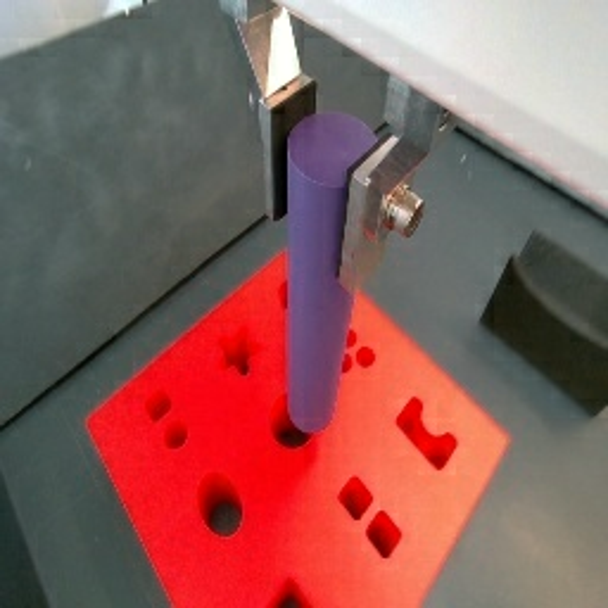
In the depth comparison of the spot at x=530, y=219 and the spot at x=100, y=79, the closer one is the spot at x=100, y=79.
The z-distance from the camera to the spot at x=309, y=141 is 13 centimeters.
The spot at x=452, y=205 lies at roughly 49 centimeters from the camera.
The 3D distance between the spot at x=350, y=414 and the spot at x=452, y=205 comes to 31 centimeters.
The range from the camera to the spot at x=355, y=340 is 33 centimeters.
